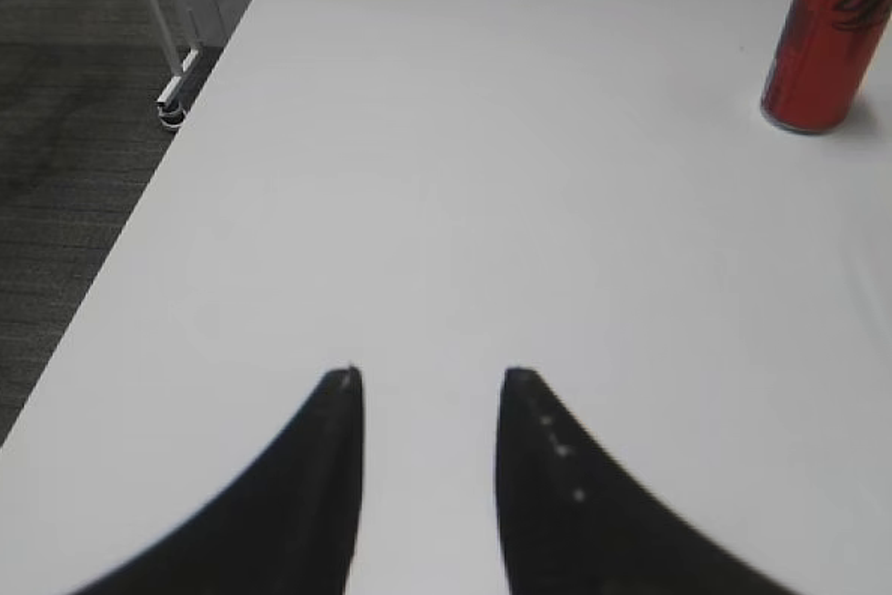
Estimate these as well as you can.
Forward gap along the approach axis between gripper tips and the red can at [840, 9] in mm?
Answer:
366 mm
Q: in the end effector's frame, how should the end effector translate to align with the red can at [840, 9] in mm?
Answer:
right by 251 mm; up by 40 mm
